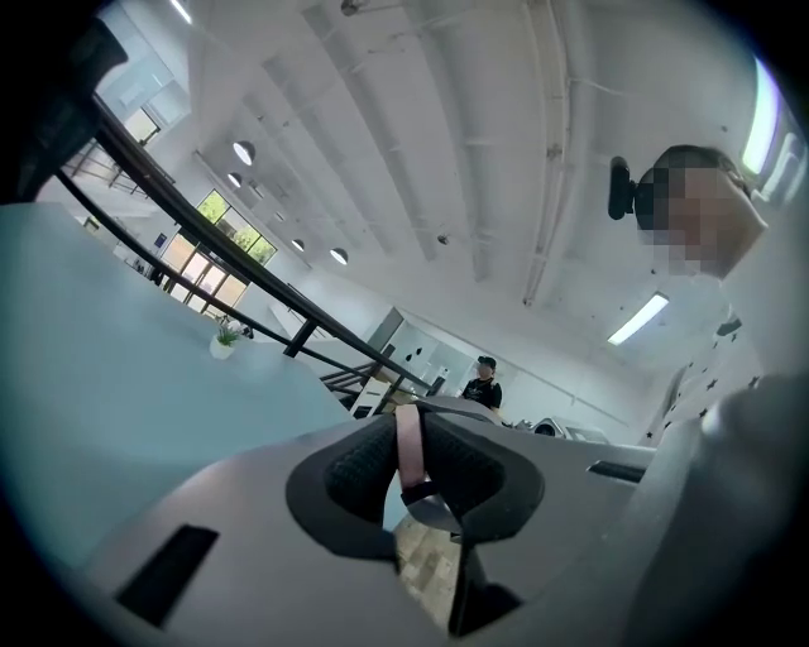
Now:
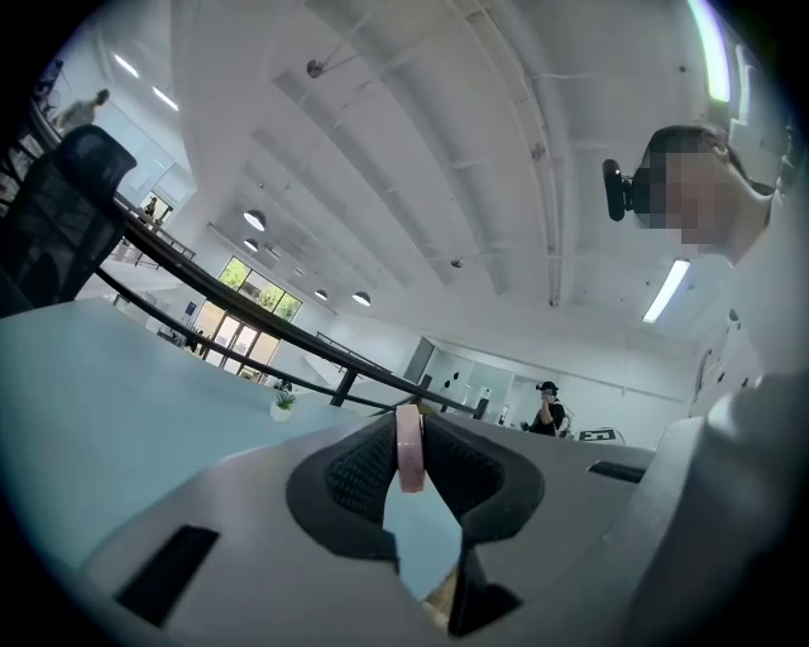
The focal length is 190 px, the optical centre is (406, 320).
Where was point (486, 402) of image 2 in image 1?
[442, 381]
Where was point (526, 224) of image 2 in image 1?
[521, 219]
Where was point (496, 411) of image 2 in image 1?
[450, 391]
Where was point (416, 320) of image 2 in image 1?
[391, 289]
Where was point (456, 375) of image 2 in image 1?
[419, 351]
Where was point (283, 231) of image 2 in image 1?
[271, 170]
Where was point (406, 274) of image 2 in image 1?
[390, 241]
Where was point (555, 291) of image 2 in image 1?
[532, 291]
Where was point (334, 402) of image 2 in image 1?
[288, 352]
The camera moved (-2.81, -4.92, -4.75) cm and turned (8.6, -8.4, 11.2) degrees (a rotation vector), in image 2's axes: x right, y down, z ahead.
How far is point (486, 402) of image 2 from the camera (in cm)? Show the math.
In image 1: (442, 381)
Lens distortion: small
With the camera's turn undone = (442, 381) rotated by (-8.6, 8.4, -11.2) degrees = (491, 406)
Shift in x = 491 - 486 = 5 px, too small to triangulate
Depth by eye ≈ 336.0 cm
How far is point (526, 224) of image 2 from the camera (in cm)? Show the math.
In image 1: (521, 219)
Lens distortion: too large to triangulate
Depth by eye ≈ 246.7 cm
